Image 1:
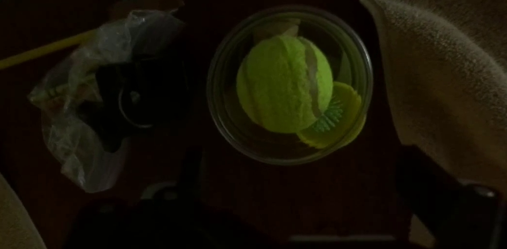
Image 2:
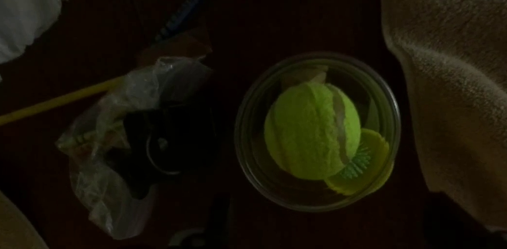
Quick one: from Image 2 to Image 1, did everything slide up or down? Up
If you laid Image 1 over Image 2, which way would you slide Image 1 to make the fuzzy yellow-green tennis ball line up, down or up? Down
